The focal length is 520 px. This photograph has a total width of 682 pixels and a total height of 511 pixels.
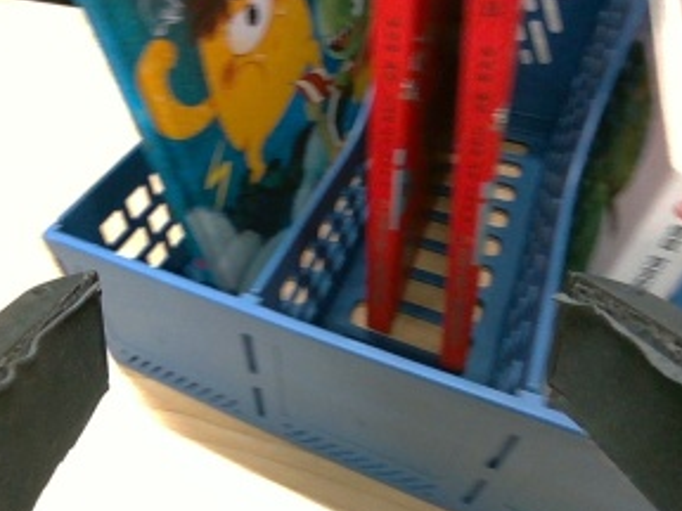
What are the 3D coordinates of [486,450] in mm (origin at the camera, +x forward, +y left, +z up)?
(156, -42, -57)

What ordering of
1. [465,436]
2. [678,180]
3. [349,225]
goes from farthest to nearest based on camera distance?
[349,225] > [465,436] > [678,180]

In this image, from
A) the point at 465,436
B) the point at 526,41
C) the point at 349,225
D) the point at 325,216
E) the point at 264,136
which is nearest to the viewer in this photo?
the point at 465,436

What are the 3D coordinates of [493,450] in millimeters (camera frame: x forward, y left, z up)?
(154, -44, -57)

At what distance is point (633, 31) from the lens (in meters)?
0.195

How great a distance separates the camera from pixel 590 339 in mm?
86

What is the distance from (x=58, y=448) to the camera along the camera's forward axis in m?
0.071

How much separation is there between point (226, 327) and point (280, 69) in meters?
0.124

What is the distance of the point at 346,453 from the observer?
200 millimetres

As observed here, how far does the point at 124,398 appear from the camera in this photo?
227mm

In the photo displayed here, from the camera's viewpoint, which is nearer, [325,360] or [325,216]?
[325,360]

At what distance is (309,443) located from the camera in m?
0.209

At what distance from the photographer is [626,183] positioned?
0.168 m

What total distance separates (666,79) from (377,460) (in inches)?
6.03

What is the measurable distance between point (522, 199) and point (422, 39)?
18.2 cm

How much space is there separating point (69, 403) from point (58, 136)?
352 millimetres

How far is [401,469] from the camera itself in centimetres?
19.1

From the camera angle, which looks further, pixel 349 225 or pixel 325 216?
pixel 349 225

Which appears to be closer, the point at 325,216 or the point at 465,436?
the point at 465,436

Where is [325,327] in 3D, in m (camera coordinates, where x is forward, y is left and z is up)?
(0.251, 0.008, -0.035)

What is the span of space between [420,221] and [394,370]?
127 millimetres

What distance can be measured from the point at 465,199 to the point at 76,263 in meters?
0.137

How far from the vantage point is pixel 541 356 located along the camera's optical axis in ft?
0.484
